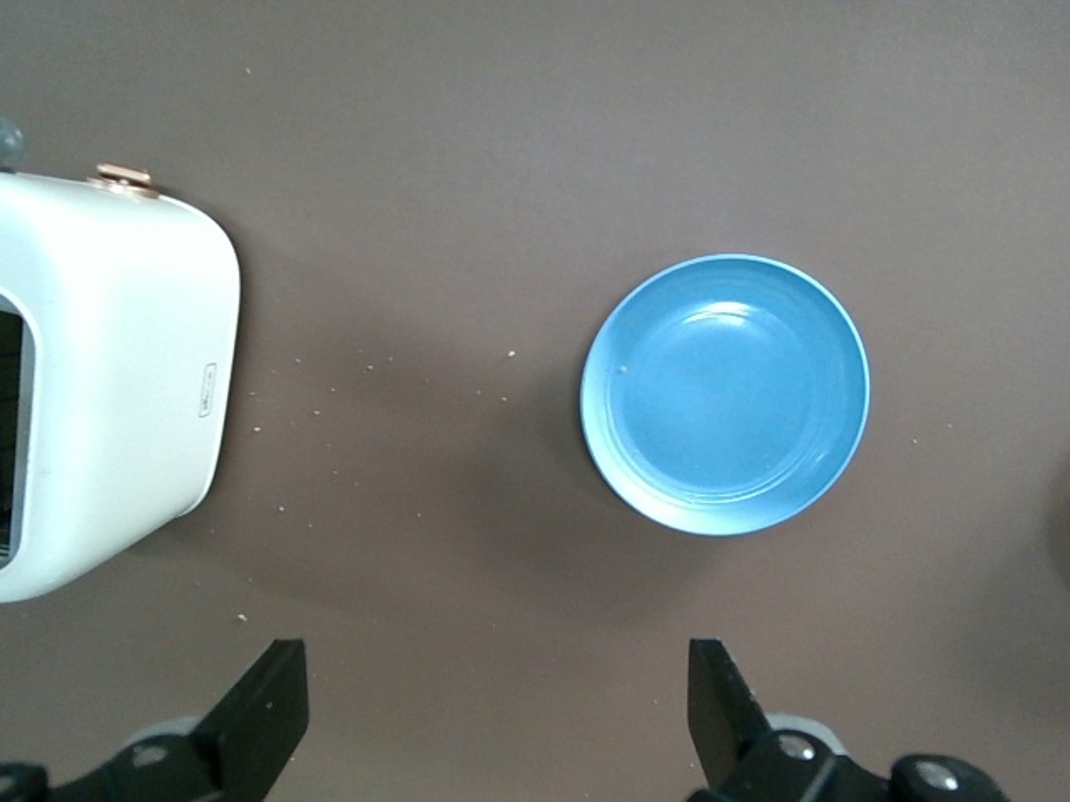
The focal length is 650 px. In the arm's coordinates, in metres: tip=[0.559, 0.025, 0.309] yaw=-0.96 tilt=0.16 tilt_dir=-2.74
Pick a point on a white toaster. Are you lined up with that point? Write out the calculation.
White toaster: at (117, 274)
Going straight down, the gripper lands at: (540, 389)
Error right in the picture ≈ -0.208 m
Error up in the picture ≈ 0.092 m
Picture right, in the arm's axes = (cos(yaw), sin(yaw)) = (cos(-0.96), sin(-0.96)) = (0.574, -0.819)
Picture up, in the arm's axes = (-sin(yaw), cos(yaw)) = (0.819, 0.574)
Move = error right × picture right + error up × picture up = -0.208 × (0.574, -0.819) + 0.092 × (0.819, 0.574) = (-0.044, 0.223) m
Target = tip + move = (0.559, 0.025) + (-0.044, 0.223) = (0.515, 0.248) m
Length of the move = √((-0.044)² + 0.223²) = 0.227 m
Lined up (within 0.02 m)? 0.227 ≥ 0.02, so no
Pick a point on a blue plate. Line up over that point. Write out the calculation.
Blue plate: at (726, 391)
Going straight down, the gripper lands at: (540, 389)
Error right in the picture ≈ 0.133 m
Error up in the picture ≈ -0.002 m
Picture right, in the arm's axes = (cos(yaw), sin(yaw)) = (cos(-0.96), sin(-0.96)) = (0.574, -0.819)
Picture up, in the arm's axes = (-sin(yaw), cos(yaw)) = (0.819, 0.574)
Move = error right × picture right + error up × picture up = 0.133 × (0.574, -0.819) + (-0.002) × (0.819, 0.574) = (0.075, -0.110) m
Target = tip + move = (0.559, 0.025) + (0.075, -0.110) = (0.634, -0.085) m
Length of the move = √(0.075² + (-0.110)²) = 0.133 m
Already lined up (within 0.02 m)? 0.133 ≥ 0.02, so no
